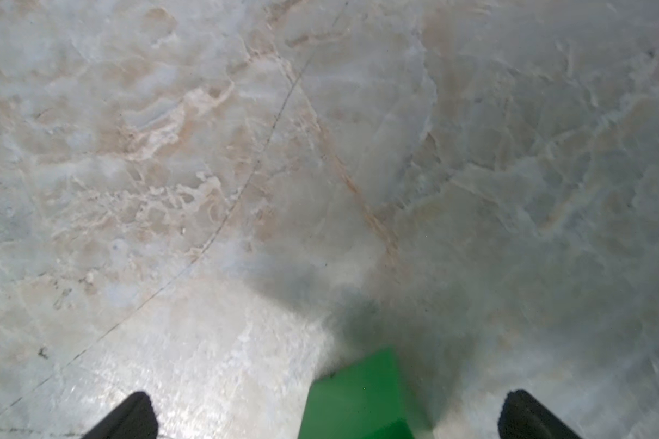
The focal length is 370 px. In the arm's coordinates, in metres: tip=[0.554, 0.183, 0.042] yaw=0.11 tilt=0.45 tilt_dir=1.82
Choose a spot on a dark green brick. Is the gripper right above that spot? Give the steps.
Dark green brick: at (364, 424)
Going straight down, the gripper lands at: (328, 355)
Gap right in the image ≈ 0.011 m
Gap up in the image ≈ -0.002 m
Image right, in the arm's axes = (cos(yaw), sin(yaw)) = (cos(0.11), sin(0.11)) = (0.994, 0.110)
Image up, in the arm's axes = (-sin(yaw), cos(yaw)) = (-0.110, 0.994)
Move = gap right · image right + gap up · image up = 0.011 · (0.994, 0.110) + (-0.002) · (-0.110, 0.994) = (0.011, -0.001) m
Goal = tip + move = (0.554, 0.183) + (0.011, -0.001) = (0.565, 0.182) m
Length of the move = √(0.011² + (-0.001)²) = 0.011 m
Lined up (within 0.02 m)? 0.011 < 0.02, so yes
